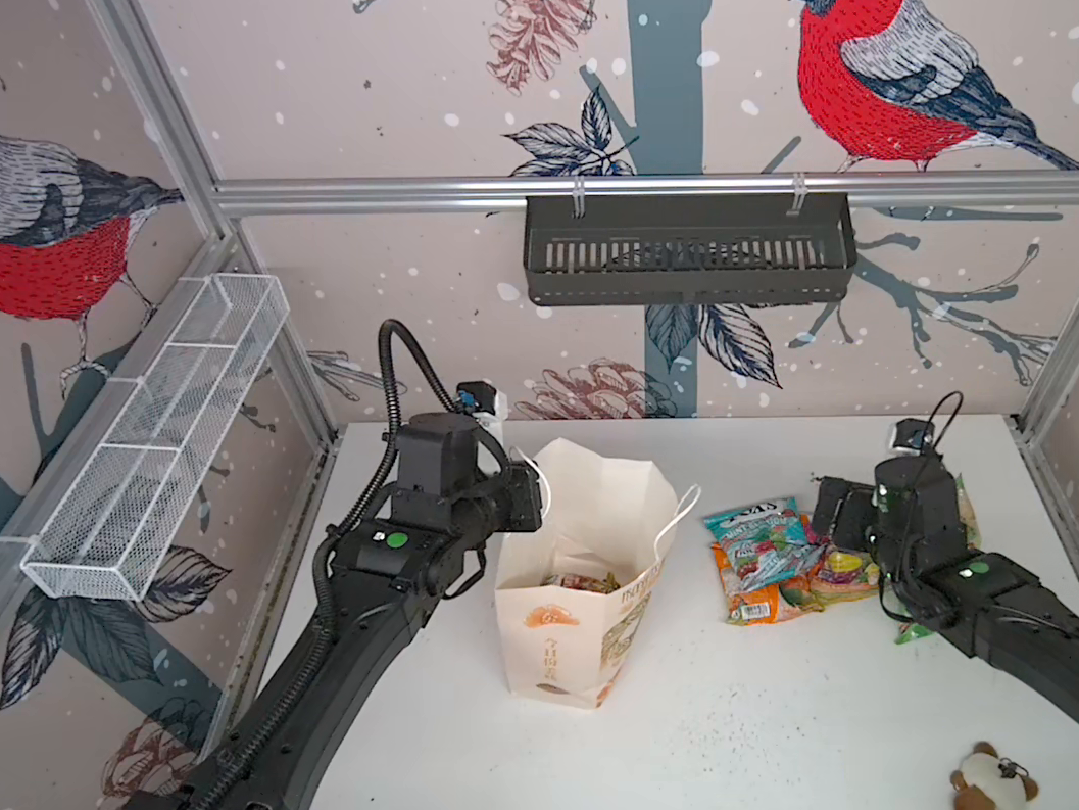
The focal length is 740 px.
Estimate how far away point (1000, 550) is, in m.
1.068
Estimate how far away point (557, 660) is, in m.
0.821
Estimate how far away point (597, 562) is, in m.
1.033
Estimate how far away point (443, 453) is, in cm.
58.8
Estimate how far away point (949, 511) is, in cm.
63.8
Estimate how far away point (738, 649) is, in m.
0.970
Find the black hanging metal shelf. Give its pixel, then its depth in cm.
(591, 248), 95.8 cm
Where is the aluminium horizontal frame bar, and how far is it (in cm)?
(763, 183), 94.4 cm
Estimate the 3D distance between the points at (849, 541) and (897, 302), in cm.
49.6
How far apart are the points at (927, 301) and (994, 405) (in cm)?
25.7
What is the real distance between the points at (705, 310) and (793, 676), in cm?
54.7
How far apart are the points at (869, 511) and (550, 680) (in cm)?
40.3
